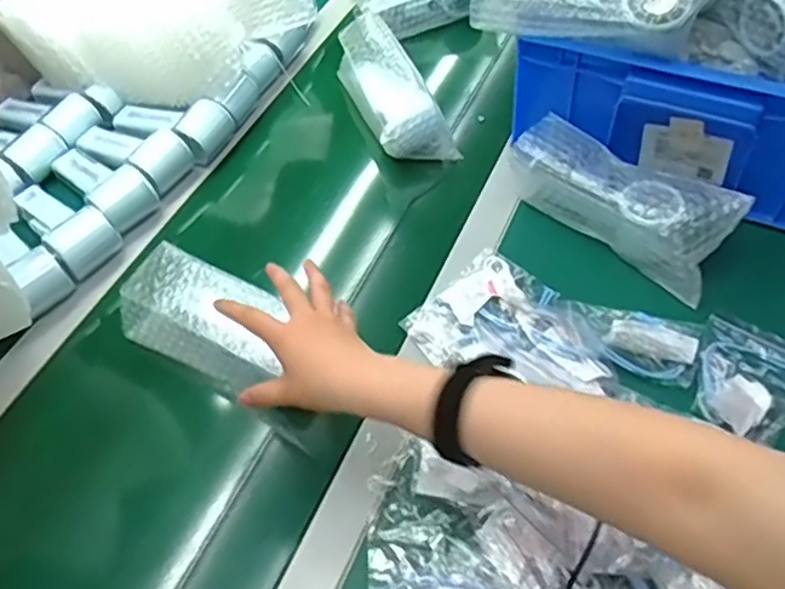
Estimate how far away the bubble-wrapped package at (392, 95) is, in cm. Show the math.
Edges: (359, 14), (449, 161)
True span ≈ 20.6 cm
Span in the image = √((449 - 359)² + (161 - 14)²) = 172 px
Focal length ≈ 690 px
Depth = focal length × true span / span in the image = 690 × 20.6 / 172 = 82.6 cm
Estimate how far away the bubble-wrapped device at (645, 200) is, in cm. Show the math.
Edges: (517, 139), (716, 249)
True span ≈ 22.3 cm
Span in the image = √((716 - 517)² + (249 - 139)²) = 227 px
Depth = focal length × true span / span in the image = 690 × 22.3 / 227 = 67.8 cm
